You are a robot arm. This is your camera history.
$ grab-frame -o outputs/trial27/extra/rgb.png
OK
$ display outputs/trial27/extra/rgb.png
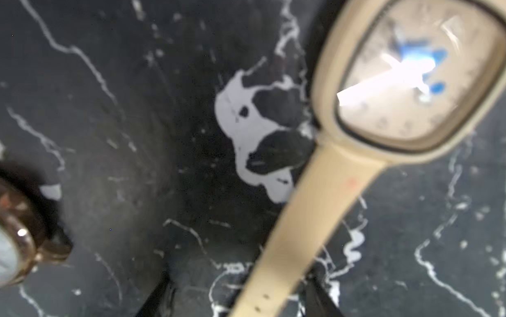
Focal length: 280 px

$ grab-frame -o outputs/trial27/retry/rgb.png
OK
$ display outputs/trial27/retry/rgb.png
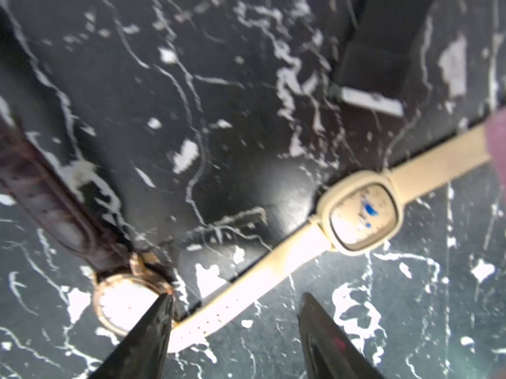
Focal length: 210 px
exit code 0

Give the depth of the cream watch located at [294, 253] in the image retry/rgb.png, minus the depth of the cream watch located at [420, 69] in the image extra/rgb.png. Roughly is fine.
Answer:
5cm
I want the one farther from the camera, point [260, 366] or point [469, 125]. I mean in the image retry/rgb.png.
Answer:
Point [260, 366]
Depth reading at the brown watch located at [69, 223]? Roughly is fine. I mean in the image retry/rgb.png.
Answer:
~9cm
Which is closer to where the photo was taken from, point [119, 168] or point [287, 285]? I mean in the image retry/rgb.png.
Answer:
Point [119, 168]
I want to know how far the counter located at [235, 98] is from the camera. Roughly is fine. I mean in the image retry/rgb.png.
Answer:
~8cm
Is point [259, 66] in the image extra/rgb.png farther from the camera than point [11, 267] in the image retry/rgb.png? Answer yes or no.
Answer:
No
